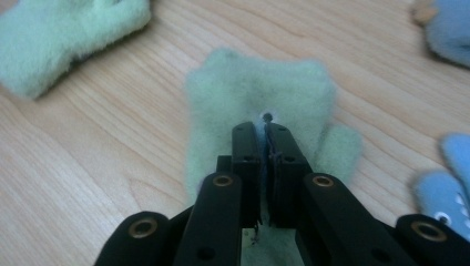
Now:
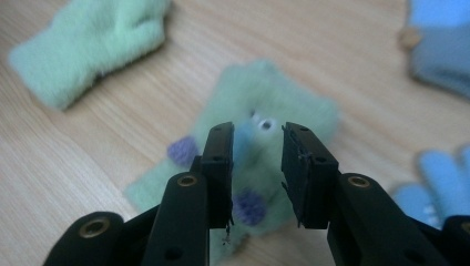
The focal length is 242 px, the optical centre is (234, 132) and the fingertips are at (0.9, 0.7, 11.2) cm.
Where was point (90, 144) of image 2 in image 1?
[67, 137]
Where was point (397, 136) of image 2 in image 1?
[416, 119]
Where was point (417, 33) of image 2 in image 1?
[432, 6]
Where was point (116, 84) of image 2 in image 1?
[96, 69]
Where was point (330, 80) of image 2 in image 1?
[338, 59]
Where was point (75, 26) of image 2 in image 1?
[47, 2]
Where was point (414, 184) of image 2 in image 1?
[440, 171]
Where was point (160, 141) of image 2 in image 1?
[147, 131]
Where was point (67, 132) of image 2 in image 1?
[39, 124]
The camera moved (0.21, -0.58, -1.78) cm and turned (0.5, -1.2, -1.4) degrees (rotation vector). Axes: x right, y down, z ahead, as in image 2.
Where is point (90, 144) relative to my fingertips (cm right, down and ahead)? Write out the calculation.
Match in image 1: (67, 137)
Lens distortion: small
Corrected for the turn = (67, 137) rotated by (-0.5, 1.2, 1.4) degrees = (74, 135)
Parallax in x = 74 - 90 = -16 px
Pixels from centre = 74 - 234 = -160 px
Depth = (focal length · move right - pixels from centre · move ahead) / parallax = (242 · 0.21 - (-160) · (-1.78)) / (-16) = (50.82 - 284.8) / (-16) = -233.98 / (-16) = 14.6 cm
Right of the camera = (x - centre x) · depth / focal length = (90 - 234) · 14.6 / 242 = -8.7 cm
Down from the camera = (y - centre y) · depth / focal length = (144 - 132) · 14.6 / 242 = 0.7 cm
From the fingertips = (right, down, depth) - fingertips = (-8.7, 0.7, 14.6) - (0.9, 0.7, 11.2) = (-9.6, 0.0, 3.4) cm
Between the fingers? no
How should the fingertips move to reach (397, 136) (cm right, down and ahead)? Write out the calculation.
Match in image 1: (416, 119)
Lens distortion: small
Corrected for the turn = (416, 119) rotated by (-0.5, 1.2, 1.4) degrees = (424, 126)
Parallax in x = 424 - 397 = 27 px
Pixels from centre = 424 - 234 = 190 px
Depth = (focal length · move right - pixels from centre · move ahead) / parallax = (242 · 0.21 - 190 · (-1.78)) / 27 = (50.82 - (-338.2)) / 27 = 389.02 / 27 = 14.4 cm
Right of the camera = (x - centre x) · depth / focal length = (397 - 234) · 14.4 / 242 = 9.7 cm
Down from the camera = (y - centre y) · depth / focal length = (136 - 132) · 14.4 / 242 = 0.2 cm
From the fingertips = (right, down, depth) - fingertips = (9.7, 0.2, 14.4) - (0.9, 0.7, 11.2) = (8.8, -0.5, 3.2) cm
Between the fingers? no
